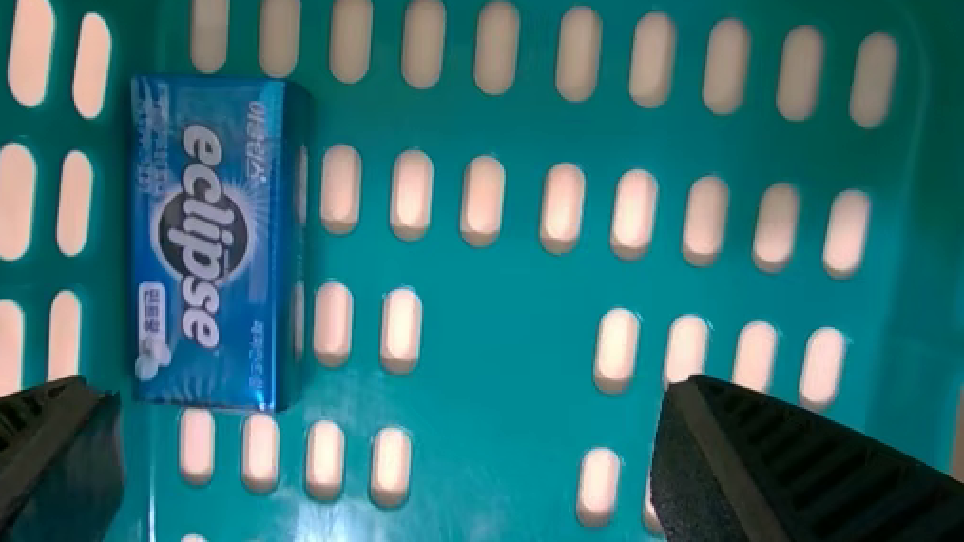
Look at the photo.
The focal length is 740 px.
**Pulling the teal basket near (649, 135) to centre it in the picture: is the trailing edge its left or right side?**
Right

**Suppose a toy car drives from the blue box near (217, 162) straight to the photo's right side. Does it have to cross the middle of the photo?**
Yes

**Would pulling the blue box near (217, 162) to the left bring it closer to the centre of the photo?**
No

